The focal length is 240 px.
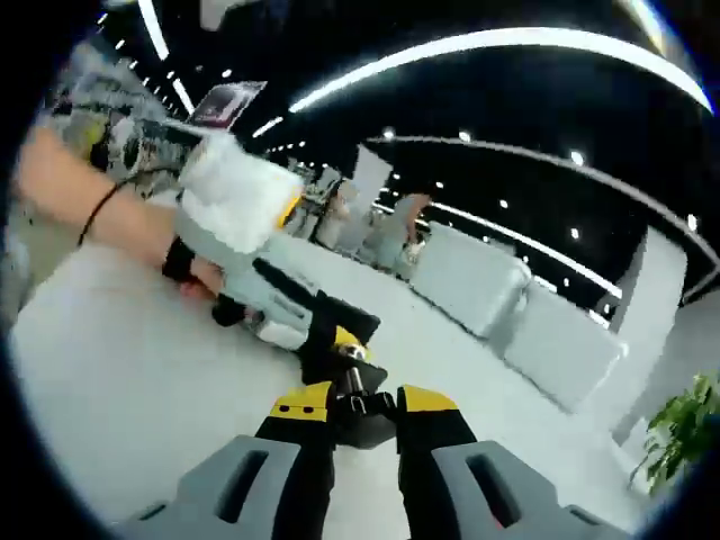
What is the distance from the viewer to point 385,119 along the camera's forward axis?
347.9 centimetres

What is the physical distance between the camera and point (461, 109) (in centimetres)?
244.4

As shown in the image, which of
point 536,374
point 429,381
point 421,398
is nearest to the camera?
point 421,398

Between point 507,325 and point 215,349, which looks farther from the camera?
point 507,325

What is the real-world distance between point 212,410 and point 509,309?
0.870 m

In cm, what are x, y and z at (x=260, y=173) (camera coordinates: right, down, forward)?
(-5.9, -5.2, 11.0)

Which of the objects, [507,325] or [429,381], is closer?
[429,381]

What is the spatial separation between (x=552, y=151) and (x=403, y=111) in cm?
229.2

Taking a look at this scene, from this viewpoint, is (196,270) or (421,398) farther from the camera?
(196,270)

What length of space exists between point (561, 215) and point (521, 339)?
3916 millimetres

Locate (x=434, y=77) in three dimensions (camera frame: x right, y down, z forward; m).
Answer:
(0.795, -2.374, 2.099)

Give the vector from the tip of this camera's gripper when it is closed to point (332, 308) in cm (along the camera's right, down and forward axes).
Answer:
(-4.1, -2.6, 5.8)

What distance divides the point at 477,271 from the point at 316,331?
711mm

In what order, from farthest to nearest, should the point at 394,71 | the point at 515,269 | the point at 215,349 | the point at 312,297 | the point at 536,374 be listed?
the point at 394,71, the point at 515,269, the point at 536,374, the point at 312,297, the point at 215,349

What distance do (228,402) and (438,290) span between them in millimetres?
830

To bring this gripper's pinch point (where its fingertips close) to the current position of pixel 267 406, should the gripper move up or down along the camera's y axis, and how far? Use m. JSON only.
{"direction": "down", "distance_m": 0.020}

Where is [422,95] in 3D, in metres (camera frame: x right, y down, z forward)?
(0.718, -2.401, 2.527)

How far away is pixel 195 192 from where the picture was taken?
0.099 metres

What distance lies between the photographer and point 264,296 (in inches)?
5.52

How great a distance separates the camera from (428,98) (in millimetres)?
2552

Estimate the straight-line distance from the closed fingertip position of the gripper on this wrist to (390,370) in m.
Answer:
0.122

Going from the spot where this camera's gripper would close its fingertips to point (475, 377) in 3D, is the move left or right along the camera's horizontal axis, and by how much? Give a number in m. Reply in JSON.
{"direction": "right", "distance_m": 0.172}

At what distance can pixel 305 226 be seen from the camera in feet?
6.477

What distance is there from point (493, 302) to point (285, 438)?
2.488ft

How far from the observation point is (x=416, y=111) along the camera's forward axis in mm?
2949

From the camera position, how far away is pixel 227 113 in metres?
0.523

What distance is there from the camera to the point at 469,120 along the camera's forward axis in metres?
2.571
